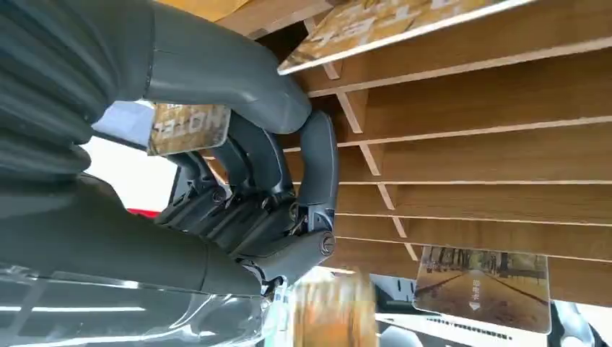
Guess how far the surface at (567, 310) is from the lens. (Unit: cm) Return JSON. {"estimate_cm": 141}
